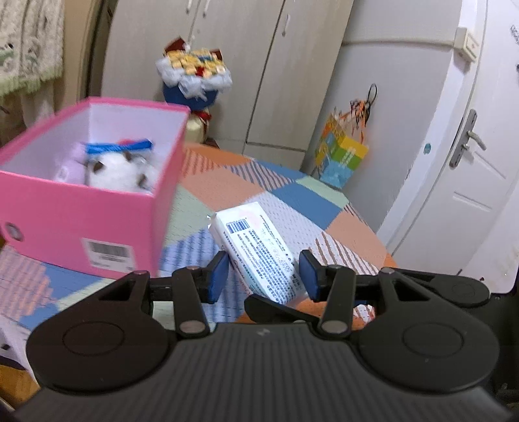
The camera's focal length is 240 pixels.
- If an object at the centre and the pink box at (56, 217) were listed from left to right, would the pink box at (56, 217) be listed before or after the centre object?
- before
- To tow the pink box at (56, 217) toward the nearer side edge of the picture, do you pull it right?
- no
